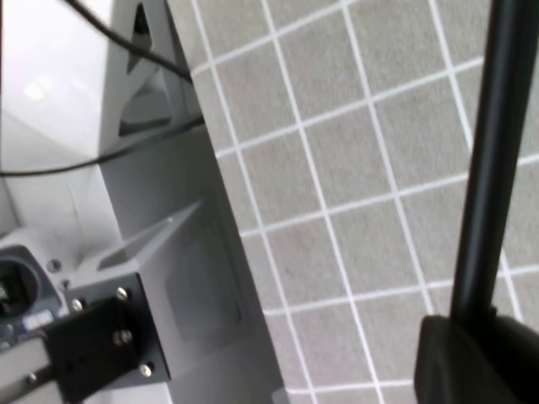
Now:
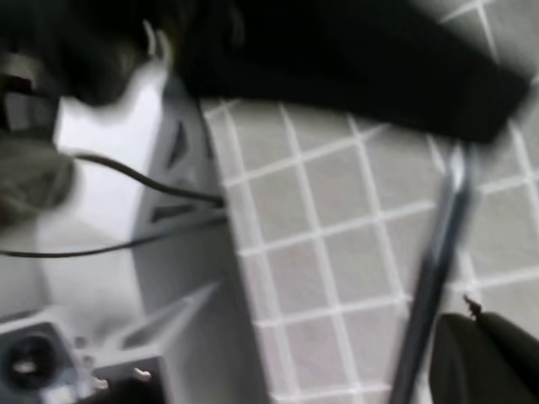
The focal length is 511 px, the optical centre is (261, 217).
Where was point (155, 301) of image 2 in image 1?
[135, 223]
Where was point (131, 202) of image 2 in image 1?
[94, 112]
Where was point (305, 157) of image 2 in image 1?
[281, 31]
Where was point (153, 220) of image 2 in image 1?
[121, 134]
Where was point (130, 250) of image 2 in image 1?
[98, 166]
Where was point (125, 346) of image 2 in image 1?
[102, 266]
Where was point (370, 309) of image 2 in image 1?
[362, 205]
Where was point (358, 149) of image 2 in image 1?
[342, 15]
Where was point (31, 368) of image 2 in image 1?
[5, 295]
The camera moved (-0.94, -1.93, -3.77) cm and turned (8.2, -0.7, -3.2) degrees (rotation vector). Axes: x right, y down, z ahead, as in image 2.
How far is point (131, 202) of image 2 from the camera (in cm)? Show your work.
Match in image 1: (94, 112)
Lens distortion: small
Without the rotation = (94, 112) rotated by (-8.2, 0.7, 3.2) degrees = (108, 178)
Disparity in y = 178 - 202 = -24 px
Pixels from centre = 178 - 217 = -39 px
Depth = (focal length * move down - pixels from centre * move ahead) / disparity = (511 * (-1.93) - (-39) * (-3.77)) / (-24) = (-986.23 - 147.03) / (-24) = -1133.26 / (-24) = 47.2 cm
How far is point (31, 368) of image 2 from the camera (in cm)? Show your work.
Match in image 1: (5, 295)
Lens distortion: small
Without the rotation = (5, 295) rotated by (-8.2, 0.7, 3.2) degrees = (-1, 356)
Disparity in x = -1 - 31 = -32 px
Pixels from centre = -1 - 261 = -262 px
Depth = (focal length * move right - pixels from centre * move ahead) / disparity = (511 * (-0.94) - (-262) * (-3.77)) / (-32) = (-480.34 - 987.74) / (-32) = -1468.08 / (-32) = 45.9 cm
